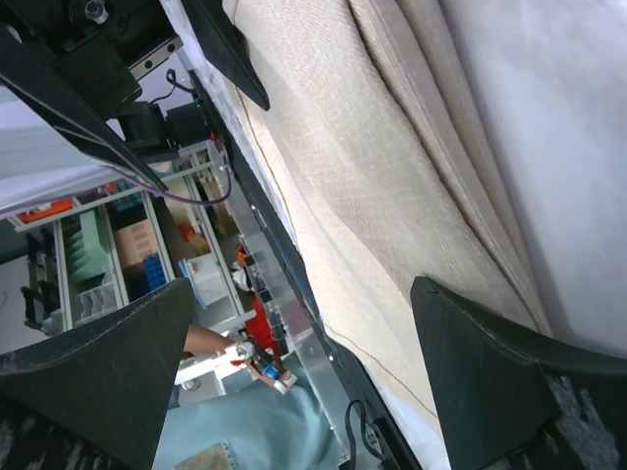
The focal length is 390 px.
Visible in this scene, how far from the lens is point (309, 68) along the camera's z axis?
15.4 centimetres

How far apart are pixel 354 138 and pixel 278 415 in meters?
1.087

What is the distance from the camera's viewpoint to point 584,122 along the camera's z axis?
0.068 meters

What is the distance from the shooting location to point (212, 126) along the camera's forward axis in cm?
59.6

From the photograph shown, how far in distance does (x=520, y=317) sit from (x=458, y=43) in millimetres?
72

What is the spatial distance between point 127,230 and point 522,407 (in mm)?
2952

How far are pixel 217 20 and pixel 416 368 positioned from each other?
0.226 meters

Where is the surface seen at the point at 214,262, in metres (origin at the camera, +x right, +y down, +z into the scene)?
(-0.626, 0.172, 2.463)

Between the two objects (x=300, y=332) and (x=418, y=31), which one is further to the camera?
(x=300, y=332)

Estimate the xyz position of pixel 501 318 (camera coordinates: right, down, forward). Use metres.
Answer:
(0.049, 0.022, 0.099)

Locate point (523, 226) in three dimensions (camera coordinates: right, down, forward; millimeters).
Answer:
(50, -2, 92)

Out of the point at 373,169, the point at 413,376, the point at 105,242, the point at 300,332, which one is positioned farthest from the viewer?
the point at 105,242

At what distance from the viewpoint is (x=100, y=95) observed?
252mm

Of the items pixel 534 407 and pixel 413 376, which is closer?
pixel 534 407

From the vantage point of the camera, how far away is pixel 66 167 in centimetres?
53.4

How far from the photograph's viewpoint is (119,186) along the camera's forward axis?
282.0 centimetres

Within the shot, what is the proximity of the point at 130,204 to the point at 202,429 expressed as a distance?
2.255 m

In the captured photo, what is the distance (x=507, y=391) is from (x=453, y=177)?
52 millimetres

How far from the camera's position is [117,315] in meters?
0.107

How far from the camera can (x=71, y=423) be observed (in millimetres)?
77

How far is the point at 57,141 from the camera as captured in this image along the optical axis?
1.610ft

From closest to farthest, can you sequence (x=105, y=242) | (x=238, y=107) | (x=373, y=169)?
(x=373, y=169)
(x=238, y=107)
(x=105, y=242)

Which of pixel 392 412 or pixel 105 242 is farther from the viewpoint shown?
pixel 105 242
